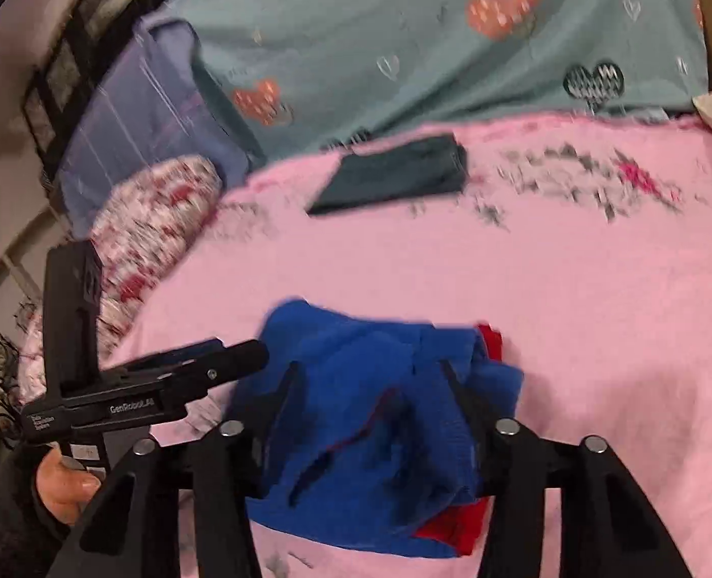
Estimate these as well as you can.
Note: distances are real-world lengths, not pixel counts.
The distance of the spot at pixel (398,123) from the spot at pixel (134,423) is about 66.1 cm.
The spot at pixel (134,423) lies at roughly 10.1 cm from the camera.
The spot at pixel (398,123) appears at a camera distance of 59.0 cm.
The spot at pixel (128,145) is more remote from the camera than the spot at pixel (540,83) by 40.4 cm.
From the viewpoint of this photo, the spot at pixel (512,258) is 28.3 cm away.
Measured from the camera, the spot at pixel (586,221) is 27.2 cm away.
